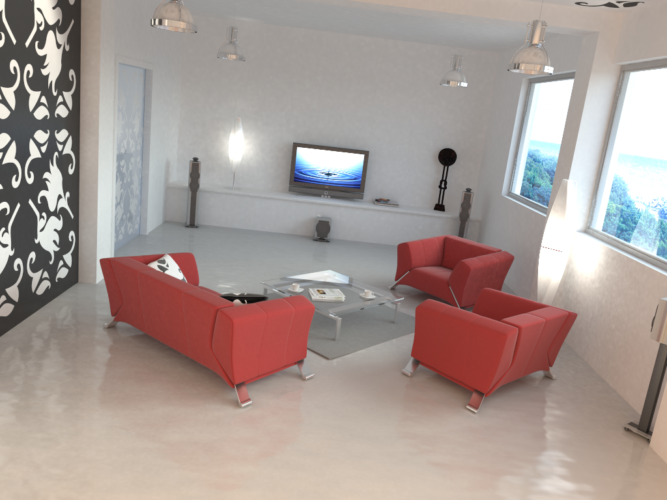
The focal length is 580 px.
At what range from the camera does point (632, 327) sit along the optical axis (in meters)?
5.16

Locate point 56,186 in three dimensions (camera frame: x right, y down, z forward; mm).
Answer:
(-2746, -631, 5736)

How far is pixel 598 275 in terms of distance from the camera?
5855 mm

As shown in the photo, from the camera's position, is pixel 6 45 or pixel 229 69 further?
pixel 229 69

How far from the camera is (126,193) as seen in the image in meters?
8.15

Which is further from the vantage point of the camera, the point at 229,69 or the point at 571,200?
the point at 229,69

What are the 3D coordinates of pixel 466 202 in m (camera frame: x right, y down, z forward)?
(2.25, -0.80, 9.77)

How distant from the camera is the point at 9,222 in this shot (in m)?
4.91

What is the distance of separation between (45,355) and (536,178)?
651cm

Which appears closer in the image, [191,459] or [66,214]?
[191,459]

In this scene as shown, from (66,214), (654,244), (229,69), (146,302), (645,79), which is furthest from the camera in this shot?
(229,69)

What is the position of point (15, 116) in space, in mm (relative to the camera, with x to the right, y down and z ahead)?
(-2657, -1112, 4823)

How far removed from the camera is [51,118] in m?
5.47

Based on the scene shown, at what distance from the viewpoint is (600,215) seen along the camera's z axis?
622cm

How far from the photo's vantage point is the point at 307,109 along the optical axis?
1030 cm

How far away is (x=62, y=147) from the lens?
18.9 ft

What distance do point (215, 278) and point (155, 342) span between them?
208 centimetres

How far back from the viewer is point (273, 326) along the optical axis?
4.45 m

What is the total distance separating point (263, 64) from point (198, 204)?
107 inches

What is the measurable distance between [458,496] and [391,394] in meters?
1.27

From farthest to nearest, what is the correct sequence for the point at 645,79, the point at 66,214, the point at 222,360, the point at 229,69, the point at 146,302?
the point at 229,69 > the point at 66,214 > the point at 645,79 > the point at 146,302 > the point at 222,360

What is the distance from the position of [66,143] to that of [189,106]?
15.3 feet

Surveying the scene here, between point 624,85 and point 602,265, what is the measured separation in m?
1.90
